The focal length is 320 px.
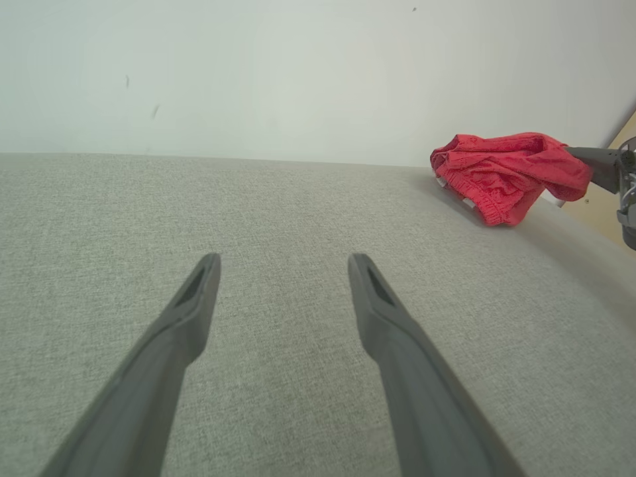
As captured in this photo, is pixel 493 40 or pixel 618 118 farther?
pixel 618 118

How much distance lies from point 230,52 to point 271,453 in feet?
1.460

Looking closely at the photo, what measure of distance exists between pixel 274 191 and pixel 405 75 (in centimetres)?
38.9

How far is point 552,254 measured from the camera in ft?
1.147

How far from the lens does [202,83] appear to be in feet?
1.352

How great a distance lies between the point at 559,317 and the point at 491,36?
53.6 cm

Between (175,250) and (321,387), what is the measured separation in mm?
123

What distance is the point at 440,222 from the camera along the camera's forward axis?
335 millimetres

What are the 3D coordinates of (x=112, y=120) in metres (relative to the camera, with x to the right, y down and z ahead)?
(-0.263, -0.153, 0.385)

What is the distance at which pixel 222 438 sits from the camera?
127 mm

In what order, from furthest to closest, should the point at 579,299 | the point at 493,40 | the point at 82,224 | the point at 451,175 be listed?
the point at 493,40 → the point at 451,175 → the point at 579,299 → the point at 82,224

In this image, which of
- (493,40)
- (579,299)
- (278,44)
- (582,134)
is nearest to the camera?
(579,299)

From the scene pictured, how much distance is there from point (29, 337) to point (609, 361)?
1.226 ft

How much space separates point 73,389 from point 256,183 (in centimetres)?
22.3

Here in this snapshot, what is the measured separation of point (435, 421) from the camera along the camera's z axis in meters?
0.059

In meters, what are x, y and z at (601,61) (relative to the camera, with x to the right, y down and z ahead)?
(0.642, -0.401, 0.768)

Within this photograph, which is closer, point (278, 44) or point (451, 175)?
point (451, 175)

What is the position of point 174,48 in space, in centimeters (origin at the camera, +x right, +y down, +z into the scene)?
(-17.4, -23.3, 37.6)

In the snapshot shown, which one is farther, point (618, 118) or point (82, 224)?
point (618, 118)

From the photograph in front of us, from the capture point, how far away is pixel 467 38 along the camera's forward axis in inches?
22.39

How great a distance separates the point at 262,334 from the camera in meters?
0.170

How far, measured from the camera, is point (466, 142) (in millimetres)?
380

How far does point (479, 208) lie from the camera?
35.7 cm
